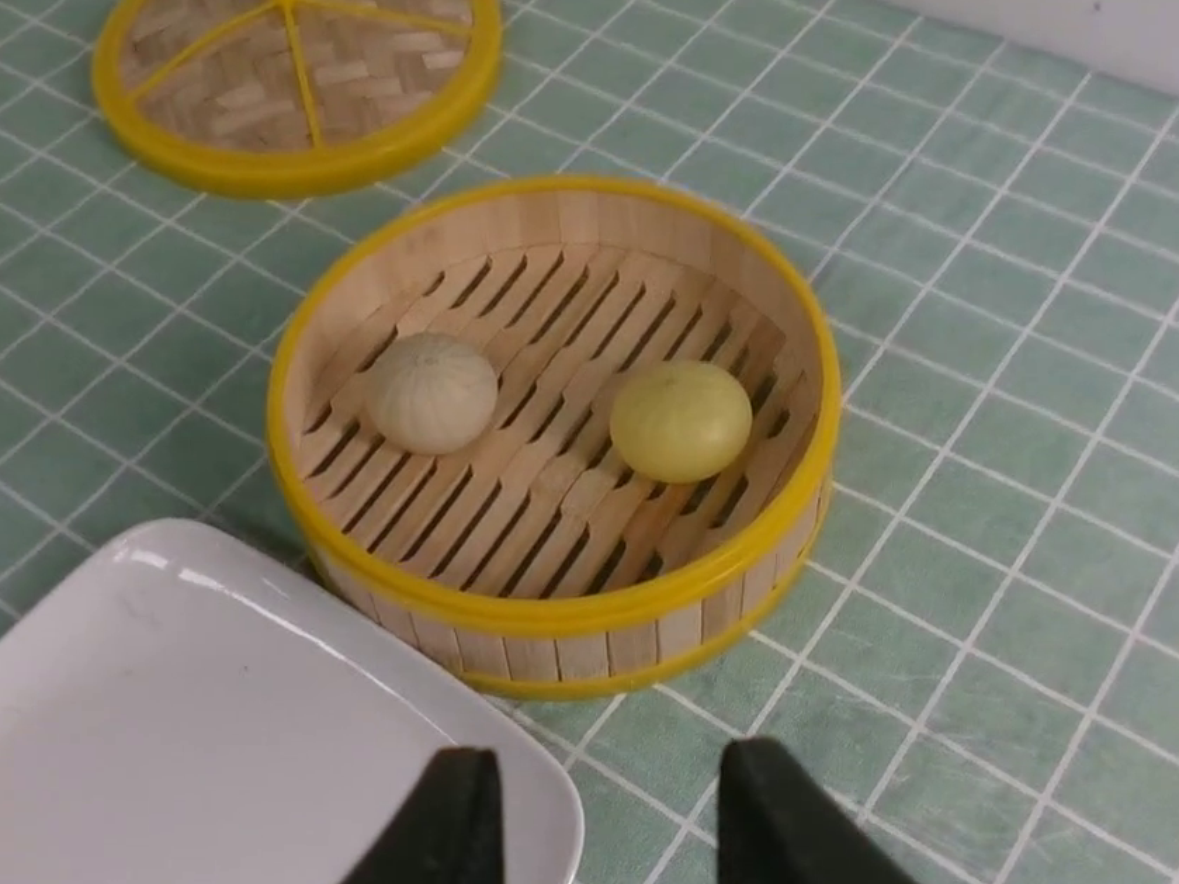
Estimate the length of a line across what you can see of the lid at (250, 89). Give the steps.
Actual size: about 21.3 cm
Edges: (94, 89), (489, 89)
Apparent size = 489 - 94 = 395 px
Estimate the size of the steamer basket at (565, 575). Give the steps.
Actual size: about 21.4 cm
Edges: (269, 437), (834, 437)
Apparent size = 834 - 269 = 565 px
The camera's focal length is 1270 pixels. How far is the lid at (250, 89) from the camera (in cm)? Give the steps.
Depth = focal length * actual size / apparent size = 1270 * 21.3 / 395 = 68.5 cm
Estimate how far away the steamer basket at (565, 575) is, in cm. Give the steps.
Depth = focal length * actual size / apparent size = 1270 * 21.4 / 565 = 48.1 cm
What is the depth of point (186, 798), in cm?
47.1
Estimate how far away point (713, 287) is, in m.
0.56
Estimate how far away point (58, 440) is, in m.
0.58
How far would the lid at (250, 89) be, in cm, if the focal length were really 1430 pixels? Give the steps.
Depth = focal length * actual size / apparent size = 1430 * 21.3 / 395 = 77.1 cm
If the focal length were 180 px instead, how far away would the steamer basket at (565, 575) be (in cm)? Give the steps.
Depth = focal length * actual size / apparent size = 180 * 21.4 / 565 = 6.8 cm
